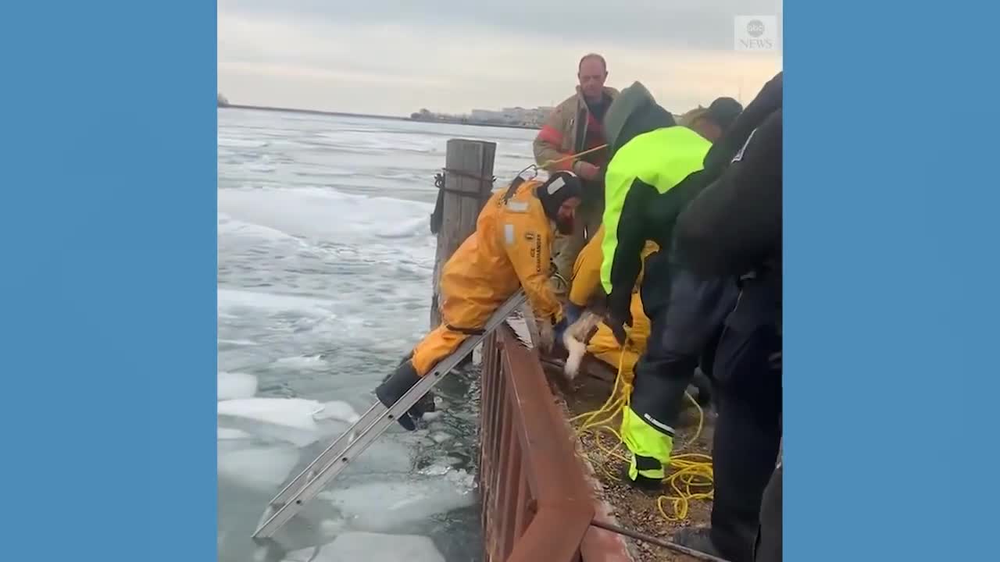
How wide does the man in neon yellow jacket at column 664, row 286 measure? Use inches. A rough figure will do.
20
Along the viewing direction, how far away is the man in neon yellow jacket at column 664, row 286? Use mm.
4485
